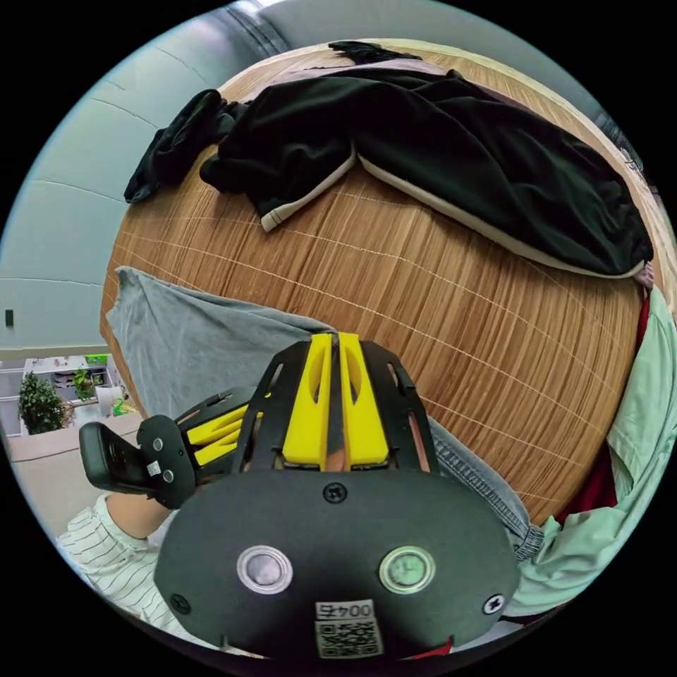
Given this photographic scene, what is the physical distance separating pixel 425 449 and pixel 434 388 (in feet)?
0.484

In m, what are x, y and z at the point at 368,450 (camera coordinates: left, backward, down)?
(-0.010, -0.061, 0.037)

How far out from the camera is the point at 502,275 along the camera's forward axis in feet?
0.544

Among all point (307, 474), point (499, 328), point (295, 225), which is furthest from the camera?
point (295, 225)

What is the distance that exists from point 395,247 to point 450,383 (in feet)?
0.519

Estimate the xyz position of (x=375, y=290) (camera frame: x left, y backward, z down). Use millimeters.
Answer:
(-38, -204, -57)

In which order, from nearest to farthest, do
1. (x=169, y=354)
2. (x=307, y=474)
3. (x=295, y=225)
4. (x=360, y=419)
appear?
(x=307, y=474) < (x=360, y=419) < (x=295, y=225) < (x=169, y=354)

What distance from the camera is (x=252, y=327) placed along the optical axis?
22.1 centimetres

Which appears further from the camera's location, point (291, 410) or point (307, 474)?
point (291, 410)

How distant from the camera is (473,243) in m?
0.173

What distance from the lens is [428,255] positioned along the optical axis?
18.7 cm

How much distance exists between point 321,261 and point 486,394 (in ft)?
0.792

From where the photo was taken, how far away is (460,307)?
0.595 feet

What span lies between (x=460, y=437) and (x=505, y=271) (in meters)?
0.193

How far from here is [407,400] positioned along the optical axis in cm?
7.7

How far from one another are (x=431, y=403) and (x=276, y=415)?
175 millimetres

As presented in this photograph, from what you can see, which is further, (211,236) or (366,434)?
(211,236)

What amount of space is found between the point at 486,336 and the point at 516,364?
0.052m

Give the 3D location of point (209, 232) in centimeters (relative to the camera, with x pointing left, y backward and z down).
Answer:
(22.8, -26.7, -19.4)

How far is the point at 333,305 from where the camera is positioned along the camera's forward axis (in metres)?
0.216

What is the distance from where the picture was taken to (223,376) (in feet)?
0.818

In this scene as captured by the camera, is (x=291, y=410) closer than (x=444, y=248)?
Yes

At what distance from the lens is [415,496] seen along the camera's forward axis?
4.3cm
